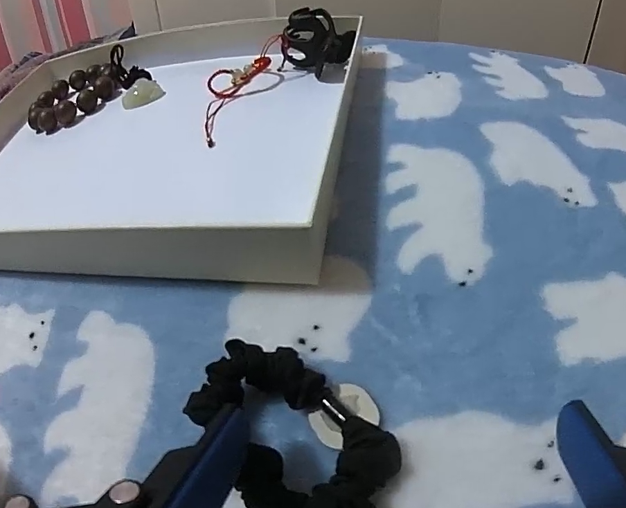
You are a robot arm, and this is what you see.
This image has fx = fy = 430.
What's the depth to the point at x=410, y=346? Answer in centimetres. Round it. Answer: The range from the camera to the point at x=410, y=346 is 15 centimetres.
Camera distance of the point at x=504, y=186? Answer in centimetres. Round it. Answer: The range from the camera to the point at x=504, y=186 is 20 centimetres.
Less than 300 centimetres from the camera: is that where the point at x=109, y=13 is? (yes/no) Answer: Yes.
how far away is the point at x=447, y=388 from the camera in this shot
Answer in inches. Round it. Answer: From the lens, the point at x=447, y=388 is about 5 inches away.
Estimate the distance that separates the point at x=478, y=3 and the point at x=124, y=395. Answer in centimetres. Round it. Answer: The point at x=124, y=395 lies at a distance from the point at x=478, y=3 of about 106 centimetres.
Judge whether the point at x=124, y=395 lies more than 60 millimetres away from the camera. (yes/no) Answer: Yes.
